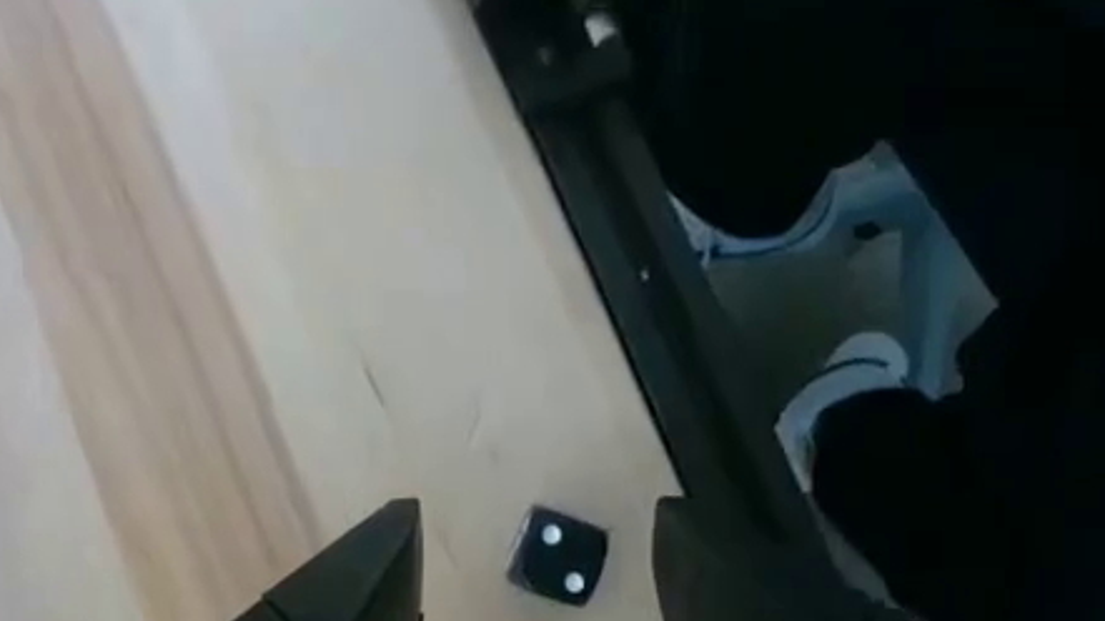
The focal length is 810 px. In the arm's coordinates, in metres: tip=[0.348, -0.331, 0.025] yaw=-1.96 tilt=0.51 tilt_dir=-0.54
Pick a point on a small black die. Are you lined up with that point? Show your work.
Small black die: at (557, 557)
Going straight down, the gripper lands at: (517, 525)
Gap right in the image ≈ 0.006 m
Gap up in the image ≈ -0.005 m
Image right, in the arm's axes = (cos(yaw), sin(yaw)) = (cos(-1.96), sin(-1.96)) = (-0.379, -0.925)
Image up, in the arm's axes = (-sin(yaw), cos(yaw)) = (0.925, -0.379)
Move = gap right · image right + gap up · image up = 0.006 · (-0.379, -0.925) + (-0.005) · (0.925, -0.379) = (-0.007, -0.004) m
Goal = tip + move = (0.348, -0.331) + (-0.007, -0.004) = (0.341, -0.335) m
Distance to move = √((-0.007)² + (-0.004)²) = 0.008 m
Lined up (within 0.02 m)? 0.008 < 0.02, so yes
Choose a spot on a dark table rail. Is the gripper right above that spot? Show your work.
Dark table rail: at (627, 256)
Going straight down, the gripper lands at: (517, 525)
Gap right in the image ≈ 0.021 m
Gap up in the image ≈ 0.049 m
Image right, in the arm's axes = (cos(yaw), sin(yaw)) = (cos(-1.96), sin(-1.96)) = (-0.379, -0.925)
Image up, in the arm's axes = (-sin(yaw), cos(yaw)) = (0.925, -0.379)
Move = gap right · image right + gap up · image up = 0.021 · (-0.379, -0.925) + 0.049 · (0.925, -0.379) = (0.037, -0.038) m
Goal = tip + move = (0.348, -0.331) + (0.037, -0.038) = (0.385, -0.369) m
Distance to move = √(0.037² + (-0.038)²) = 0.053 m
Lined up (within 0.02 m)? 0.053 ≥ 0.02, so no
